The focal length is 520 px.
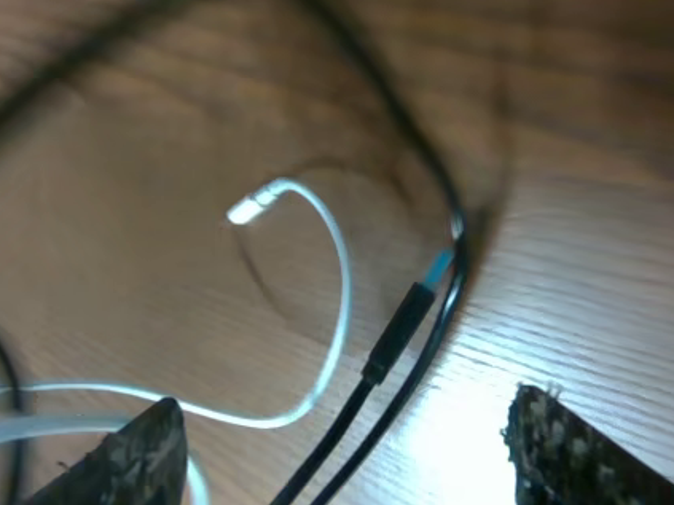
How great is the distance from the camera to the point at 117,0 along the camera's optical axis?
25.0 centimetres

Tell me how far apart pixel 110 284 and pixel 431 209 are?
18.9 cm

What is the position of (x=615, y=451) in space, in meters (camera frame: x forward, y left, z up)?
(0.067, -0.036, -0.026)

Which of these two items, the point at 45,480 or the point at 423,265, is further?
the point at 45,480

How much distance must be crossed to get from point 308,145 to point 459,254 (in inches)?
2.88

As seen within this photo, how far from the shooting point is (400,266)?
0.624 ft

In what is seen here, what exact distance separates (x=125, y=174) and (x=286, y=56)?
112 millimetres

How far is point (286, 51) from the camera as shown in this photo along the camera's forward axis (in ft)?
0.669

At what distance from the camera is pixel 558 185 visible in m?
0.159

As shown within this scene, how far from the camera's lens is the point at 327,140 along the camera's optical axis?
19.9 centimetres

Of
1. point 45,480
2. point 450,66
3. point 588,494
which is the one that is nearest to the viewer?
point 588,494

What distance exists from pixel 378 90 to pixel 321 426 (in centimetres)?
13.8

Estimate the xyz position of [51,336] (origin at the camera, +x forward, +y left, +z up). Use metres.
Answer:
(0.320, 0.178, -0.053)

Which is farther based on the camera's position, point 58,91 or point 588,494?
point 58,91

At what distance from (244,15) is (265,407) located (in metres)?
0.169

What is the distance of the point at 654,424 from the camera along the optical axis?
0.503 feet

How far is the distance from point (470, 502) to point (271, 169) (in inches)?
5.89

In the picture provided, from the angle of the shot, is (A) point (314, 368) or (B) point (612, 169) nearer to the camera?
(B) point (612, 169)

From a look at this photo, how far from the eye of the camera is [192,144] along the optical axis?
0.236m

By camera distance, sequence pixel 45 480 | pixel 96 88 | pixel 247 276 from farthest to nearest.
pixel 45 480 > pixel 96 88 > pixel 247 276

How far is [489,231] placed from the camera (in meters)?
0.172

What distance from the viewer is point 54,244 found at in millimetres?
304

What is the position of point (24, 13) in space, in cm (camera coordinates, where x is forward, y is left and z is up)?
(29.1, 17.6, 13.5)
